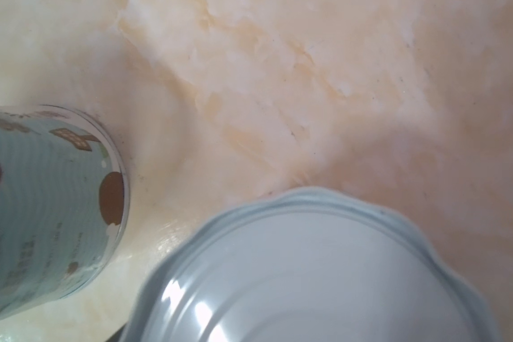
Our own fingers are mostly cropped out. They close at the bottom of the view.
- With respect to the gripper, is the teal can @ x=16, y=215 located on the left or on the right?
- Left.
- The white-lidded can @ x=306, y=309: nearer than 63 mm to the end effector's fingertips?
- Yes.
